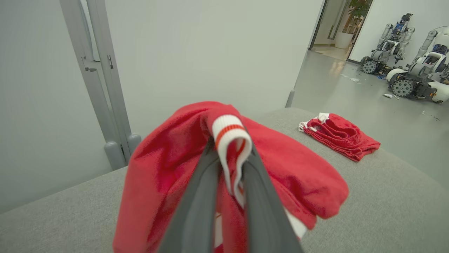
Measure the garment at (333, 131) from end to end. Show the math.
Real span: about 17.0 cm
Opposite edges: (312, 119), (371, 152)
Span in the image = sqrt((371 - 312)^2 + (152 - 119)^2) = 68 px
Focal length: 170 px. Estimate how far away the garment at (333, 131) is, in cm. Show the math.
Distance from the camera = focal length * real span / span in the image = 170 * 17.0 / 68 = 42.5 cm
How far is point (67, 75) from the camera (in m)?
0.393
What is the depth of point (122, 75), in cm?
47.0
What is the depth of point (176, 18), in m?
0.482
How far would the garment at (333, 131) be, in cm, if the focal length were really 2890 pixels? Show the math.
Distance from the camera = focal length * real span / span in the image = 2890 * 17.0 / 68 = 722.5 cm
